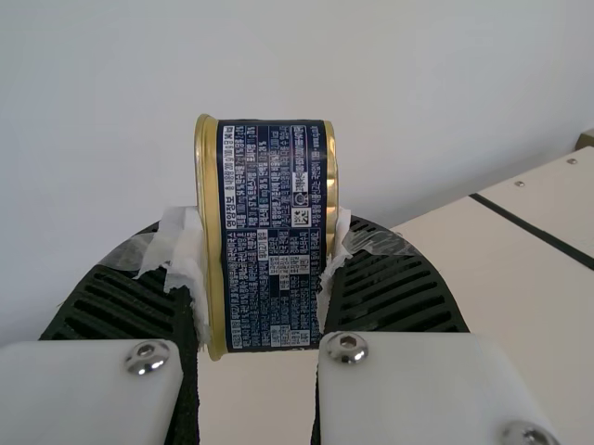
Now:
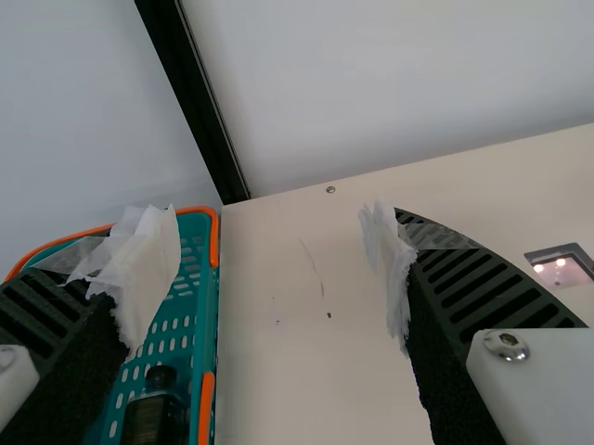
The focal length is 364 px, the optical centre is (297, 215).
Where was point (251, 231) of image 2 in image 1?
out of view
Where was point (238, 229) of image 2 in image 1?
out of view
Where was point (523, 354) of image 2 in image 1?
on the gripper
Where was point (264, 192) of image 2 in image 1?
out of view
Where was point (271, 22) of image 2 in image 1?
out of view
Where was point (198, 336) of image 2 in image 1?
out of view
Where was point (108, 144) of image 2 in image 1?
out of view
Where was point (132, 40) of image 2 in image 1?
out of view
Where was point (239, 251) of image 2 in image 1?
out of view
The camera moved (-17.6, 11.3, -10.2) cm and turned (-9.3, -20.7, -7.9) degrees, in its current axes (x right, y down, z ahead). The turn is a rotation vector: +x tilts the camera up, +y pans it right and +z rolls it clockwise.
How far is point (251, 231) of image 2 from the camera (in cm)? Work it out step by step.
Same point in image 1: out of view, so can't triangulate
Estimated depth ~ 52.3 cm
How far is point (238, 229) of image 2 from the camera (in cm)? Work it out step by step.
Same point in image 1: out of view, so can't triangulate
Estimated depth ~ 53.2 cm
